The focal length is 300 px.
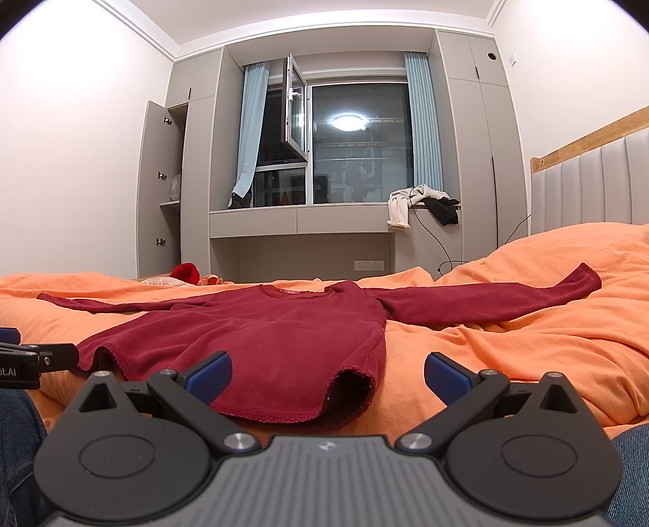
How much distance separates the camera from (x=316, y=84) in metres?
2.612

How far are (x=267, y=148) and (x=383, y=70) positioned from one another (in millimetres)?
1432

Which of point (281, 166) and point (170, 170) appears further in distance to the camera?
point (281, 166)

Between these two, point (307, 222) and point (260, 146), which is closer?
point (307, 222)

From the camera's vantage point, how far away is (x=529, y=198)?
5.876ft

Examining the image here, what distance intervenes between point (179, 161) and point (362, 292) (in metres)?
2.622

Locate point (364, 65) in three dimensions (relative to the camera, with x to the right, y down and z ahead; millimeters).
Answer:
(365, -2219, 2481)

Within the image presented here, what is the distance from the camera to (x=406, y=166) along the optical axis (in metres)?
2.755

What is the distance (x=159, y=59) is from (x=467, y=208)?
2.968 m

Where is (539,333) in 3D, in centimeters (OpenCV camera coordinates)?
(27.2, 6.6, 31.6)

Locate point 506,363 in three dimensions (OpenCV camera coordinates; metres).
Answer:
(0.194, 0.088, 0.280)

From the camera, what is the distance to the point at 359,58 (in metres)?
2.360

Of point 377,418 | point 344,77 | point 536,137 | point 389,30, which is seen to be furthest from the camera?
point 344,77

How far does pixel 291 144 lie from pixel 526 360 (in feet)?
7.791

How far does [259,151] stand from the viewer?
8.936 ft

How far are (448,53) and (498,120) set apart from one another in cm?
69.6

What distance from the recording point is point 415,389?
0.238m

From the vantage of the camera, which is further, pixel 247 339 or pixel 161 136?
pixel 161 136

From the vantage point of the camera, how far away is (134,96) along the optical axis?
172.6 centimetres

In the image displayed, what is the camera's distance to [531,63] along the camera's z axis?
1.320 meters

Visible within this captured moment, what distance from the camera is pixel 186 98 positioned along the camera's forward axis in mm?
2107

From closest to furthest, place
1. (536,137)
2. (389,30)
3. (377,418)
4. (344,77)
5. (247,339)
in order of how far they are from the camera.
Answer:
(377,418) → (247,339) → (536,137) → (389,30) → (344,77)

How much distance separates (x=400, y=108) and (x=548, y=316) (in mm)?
2974
